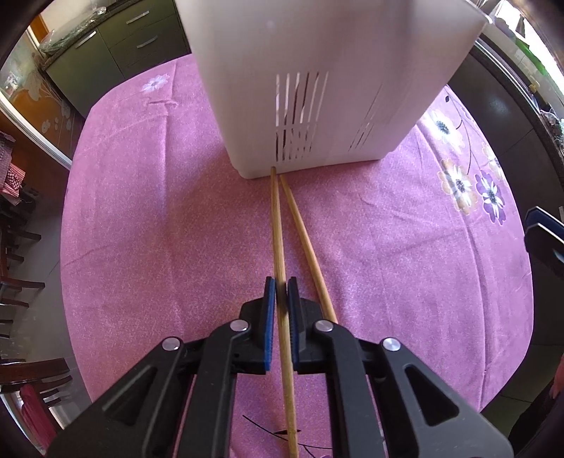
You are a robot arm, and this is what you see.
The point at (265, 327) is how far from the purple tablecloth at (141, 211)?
14.6cm
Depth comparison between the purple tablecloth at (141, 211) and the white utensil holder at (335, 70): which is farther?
The purple tablecloth
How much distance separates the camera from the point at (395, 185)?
16.5cm
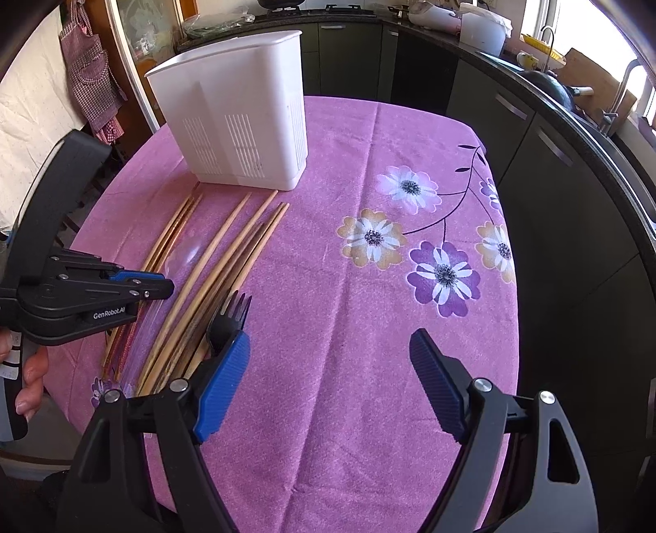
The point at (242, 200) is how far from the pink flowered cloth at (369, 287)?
15.6cm
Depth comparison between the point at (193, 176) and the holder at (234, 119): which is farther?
The point at (193, 176)
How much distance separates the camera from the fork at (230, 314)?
18.3cm
